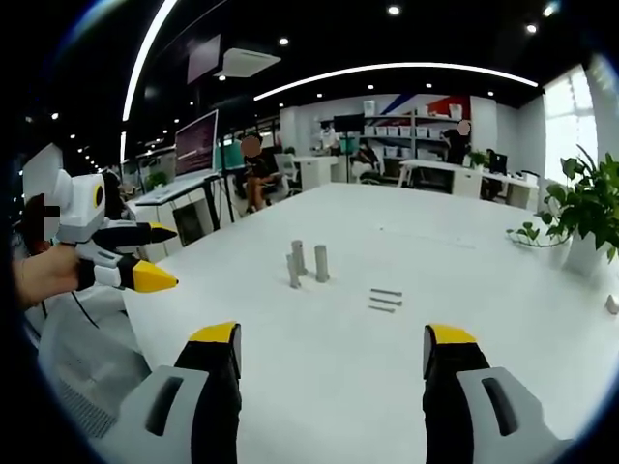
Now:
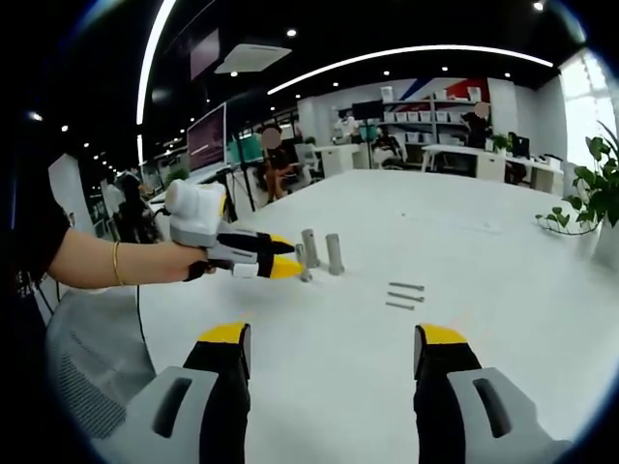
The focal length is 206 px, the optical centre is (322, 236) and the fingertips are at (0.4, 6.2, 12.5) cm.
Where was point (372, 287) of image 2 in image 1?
[355, 293]
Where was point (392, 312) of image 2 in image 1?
[374, 316]
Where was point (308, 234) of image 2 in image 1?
[297, 245]
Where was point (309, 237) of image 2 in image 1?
[298, 247]
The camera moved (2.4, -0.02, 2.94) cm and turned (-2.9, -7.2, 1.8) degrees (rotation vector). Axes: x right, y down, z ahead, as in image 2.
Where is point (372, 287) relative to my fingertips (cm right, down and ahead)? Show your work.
Match in image 1: (355, 293)
Lens distortion: too large to triangulate
Depth by eye ~ 28.4 cm
Right of the camera ~ 7.3 cm
Down from the camera ~ 7.4 cm
From the fingertips = (right, down, depth) - fingertips = (7.3, 7.4, 28.4) - (0.4, 6.2, 12.5) = (6.9, 1.2, 15.9) cm
Between the fingers? no
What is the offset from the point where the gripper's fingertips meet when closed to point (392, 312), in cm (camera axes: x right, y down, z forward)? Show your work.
Match in image 1: (374, 316)
Lens distortion: too large to triangulate
Depth by eye ~ 23.6 cm
Right of the camera ~ 8.9 cm
Down from the camera ~ 9.7 cm
From the fingertips = (right, down, depth) - fingertips = (8.9, 9.7, 23.6) - (0.4, 6.2, 12.5) = (8.5, 3.5, 11.1) cm
Between the fingers? no
